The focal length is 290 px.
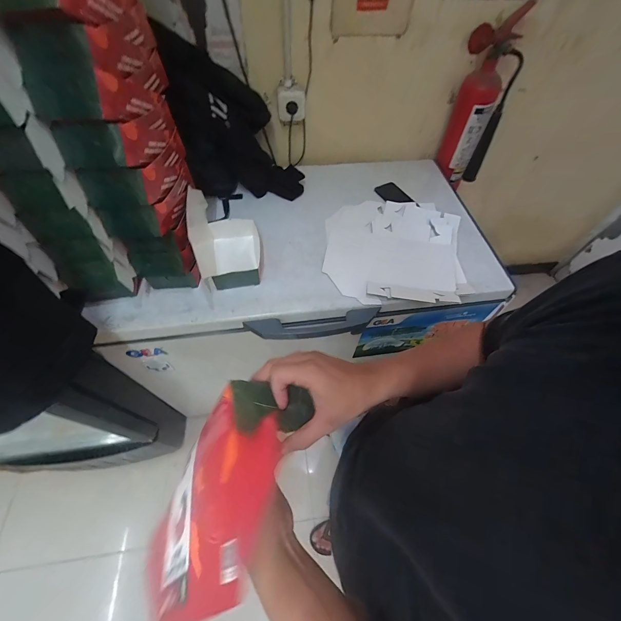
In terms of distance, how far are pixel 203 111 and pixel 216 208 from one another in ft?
0.820

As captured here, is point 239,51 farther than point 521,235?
No

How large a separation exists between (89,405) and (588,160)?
74.92 inches

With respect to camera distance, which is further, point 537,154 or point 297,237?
point 537,154

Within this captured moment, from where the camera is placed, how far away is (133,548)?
1305 mm

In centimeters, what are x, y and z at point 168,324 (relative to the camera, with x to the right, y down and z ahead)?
(-33.5, 3.2, 69.0)

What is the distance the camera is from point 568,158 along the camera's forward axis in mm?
1139

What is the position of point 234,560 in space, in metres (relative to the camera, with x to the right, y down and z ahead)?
(-0.060, 0.199, 0.232)

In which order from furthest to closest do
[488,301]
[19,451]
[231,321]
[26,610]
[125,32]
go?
[26,610] > [19,451] > [488,301] > [231,321] > [125,32]

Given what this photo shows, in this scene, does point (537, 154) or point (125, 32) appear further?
point (537, 154)

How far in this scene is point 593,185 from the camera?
124.9cm

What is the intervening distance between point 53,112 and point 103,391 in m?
0.622

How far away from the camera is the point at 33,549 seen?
1.119m

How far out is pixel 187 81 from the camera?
66.0cm

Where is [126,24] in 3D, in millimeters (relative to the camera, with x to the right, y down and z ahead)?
(-281, -436, 446)

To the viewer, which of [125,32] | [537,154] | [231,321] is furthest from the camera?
[537,154]

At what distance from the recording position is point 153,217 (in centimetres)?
54.7

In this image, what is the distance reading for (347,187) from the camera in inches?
38.39

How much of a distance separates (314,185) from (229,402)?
2.720 ft

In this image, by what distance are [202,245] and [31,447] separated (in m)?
0.844

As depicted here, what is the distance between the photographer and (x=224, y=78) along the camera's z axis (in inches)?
30.28

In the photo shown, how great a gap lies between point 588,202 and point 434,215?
1031mm

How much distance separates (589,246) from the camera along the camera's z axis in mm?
1507
